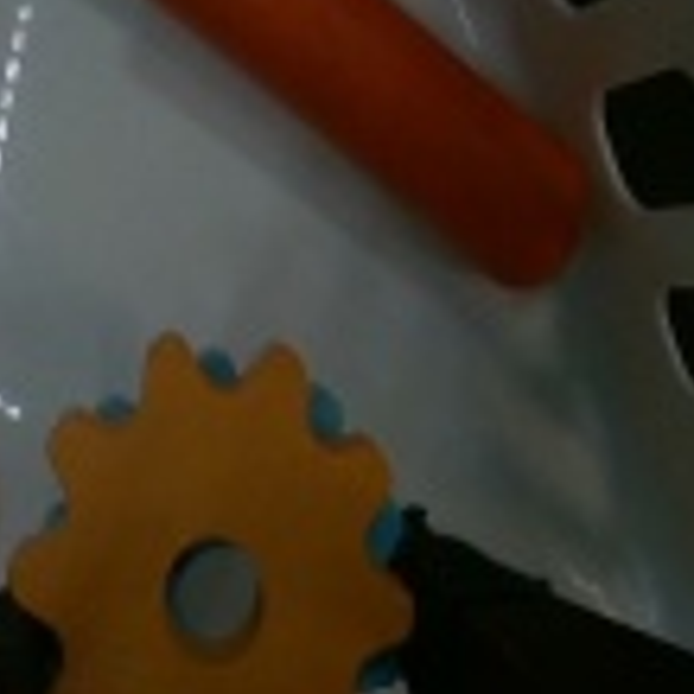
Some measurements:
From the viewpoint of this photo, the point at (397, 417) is 0.193 m away.
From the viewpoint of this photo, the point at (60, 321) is 0.182 m away.
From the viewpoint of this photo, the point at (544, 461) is 0.198 m away.
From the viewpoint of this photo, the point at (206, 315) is 0.186 m away.
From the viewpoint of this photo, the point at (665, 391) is 0.183 m away.
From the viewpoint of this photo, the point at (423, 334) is 0.192 m away.
